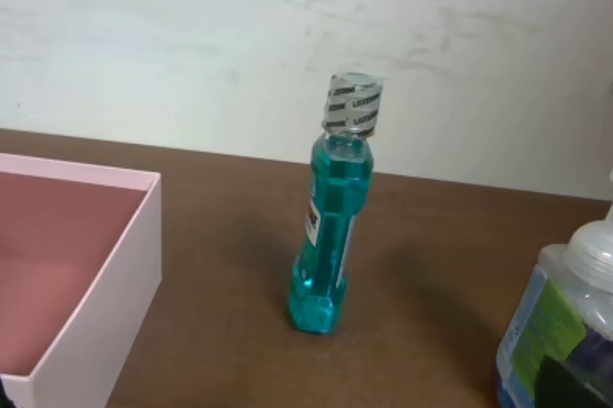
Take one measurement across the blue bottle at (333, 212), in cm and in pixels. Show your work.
Physical span ≈ 17.7 cm
Opposite edges: (314, 331), (356, 72)
Span in pixels = √((356 − 314)² + (331 − 72)²) = 262 px
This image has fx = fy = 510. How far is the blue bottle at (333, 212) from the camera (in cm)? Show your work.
Distance = focal length × physical span / span in pixels = 510 × 17.7 / 262 = 34.5 cm
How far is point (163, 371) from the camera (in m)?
0.32
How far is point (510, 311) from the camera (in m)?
0.41
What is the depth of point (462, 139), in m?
0.59
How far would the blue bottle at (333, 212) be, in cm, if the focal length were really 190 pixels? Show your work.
Distance = focal length × physical span / span in pixels = 190 × 17.7 / 262 = 12.8 cm
